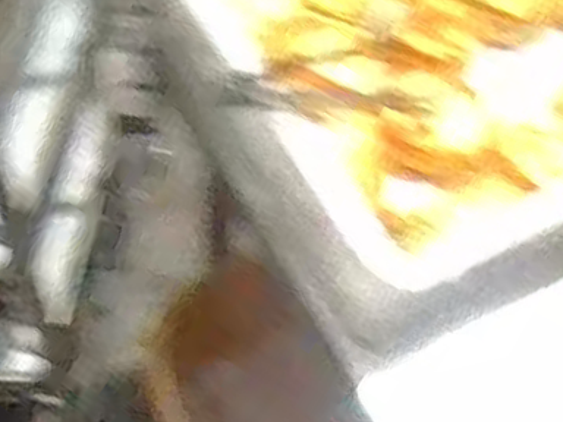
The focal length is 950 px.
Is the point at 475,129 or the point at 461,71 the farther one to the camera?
the point at 461,71

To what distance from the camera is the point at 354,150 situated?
0.813 m

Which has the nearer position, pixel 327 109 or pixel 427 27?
pixel 327 109

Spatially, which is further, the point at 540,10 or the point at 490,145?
the point at 540,10

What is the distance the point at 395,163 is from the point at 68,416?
0.841m

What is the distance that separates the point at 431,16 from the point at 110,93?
0.509m

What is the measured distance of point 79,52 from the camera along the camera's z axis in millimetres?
1236

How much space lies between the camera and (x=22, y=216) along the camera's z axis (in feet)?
4.317

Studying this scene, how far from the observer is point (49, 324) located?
140.6 centimetres

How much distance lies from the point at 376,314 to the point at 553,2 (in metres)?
0.417

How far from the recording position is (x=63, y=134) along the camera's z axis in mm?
1277

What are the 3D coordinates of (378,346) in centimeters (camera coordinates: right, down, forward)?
(8.0, 11.1, 80.5)

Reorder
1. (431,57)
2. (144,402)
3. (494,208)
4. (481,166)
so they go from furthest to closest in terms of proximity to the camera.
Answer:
(144,402), (431,57), (481,166), (494,208)

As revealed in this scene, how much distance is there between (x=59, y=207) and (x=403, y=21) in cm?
62.8

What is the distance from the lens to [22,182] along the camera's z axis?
128.8 cm

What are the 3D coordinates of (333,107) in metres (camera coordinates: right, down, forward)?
(0.044, -0.089, 0.814)

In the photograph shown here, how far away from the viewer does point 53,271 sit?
4.561 ft

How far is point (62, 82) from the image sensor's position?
4.072ft

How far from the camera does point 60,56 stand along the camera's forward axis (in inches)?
48.06

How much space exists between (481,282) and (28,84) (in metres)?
0.698

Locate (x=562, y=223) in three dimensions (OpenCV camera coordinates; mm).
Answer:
(214, 8, 746)

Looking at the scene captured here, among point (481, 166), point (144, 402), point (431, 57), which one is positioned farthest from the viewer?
point (144, 402)

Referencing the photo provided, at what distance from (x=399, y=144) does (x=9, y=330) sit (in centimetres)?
75.2
